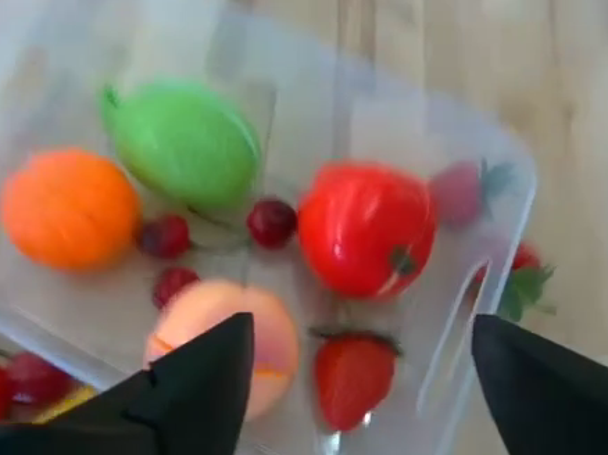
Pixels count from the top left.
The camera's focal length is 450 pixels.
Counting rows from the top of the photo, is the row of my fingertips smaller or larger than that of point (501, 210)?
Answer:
larger
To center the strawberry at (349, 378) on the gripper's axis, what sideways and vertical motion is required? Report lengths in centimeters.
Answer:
0.1 cm to the left, 4.8 cm down
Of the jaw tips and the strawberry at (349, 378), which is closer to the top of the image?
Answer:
the jaw tips
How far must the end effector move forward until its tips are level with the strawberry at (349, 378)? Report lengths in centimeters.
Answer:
~4.9 cm
